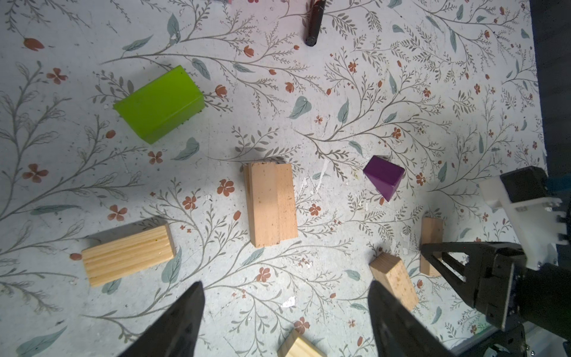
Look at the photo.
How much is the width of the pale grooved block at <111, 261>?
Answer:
About 0.028 m
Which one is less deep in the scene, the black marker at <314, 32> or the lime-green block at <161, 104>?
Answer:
The lime-green block
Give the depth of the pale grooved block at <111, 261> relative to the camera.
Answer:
About 0.162 m
